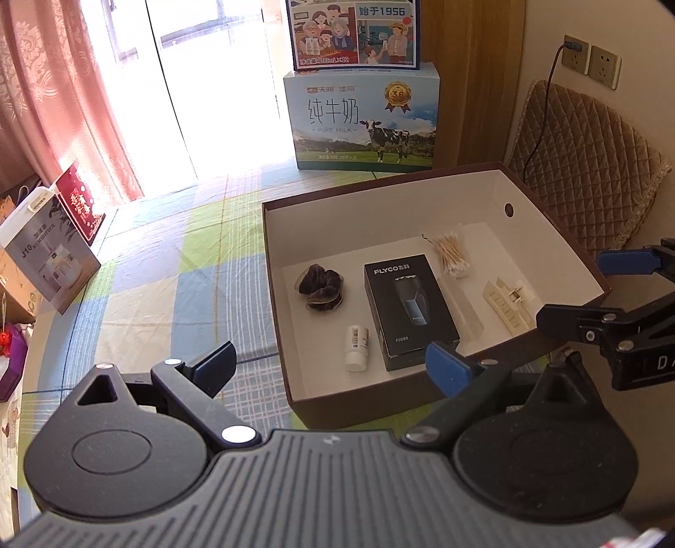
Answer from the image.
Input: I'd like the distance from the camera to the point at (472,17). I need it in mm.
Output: around 514 mm
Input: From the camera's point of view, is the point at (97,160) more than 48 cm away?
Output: yes
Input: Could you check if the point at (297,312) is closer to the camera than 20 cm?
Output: no
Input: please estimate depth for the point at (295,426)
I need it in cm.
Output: around 30.8 cm
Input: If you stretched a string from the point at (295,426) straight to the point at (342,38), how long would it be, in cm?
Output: around 58.8 cm
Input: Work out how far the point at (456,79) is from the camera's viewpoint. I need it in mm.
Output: around 637 mm
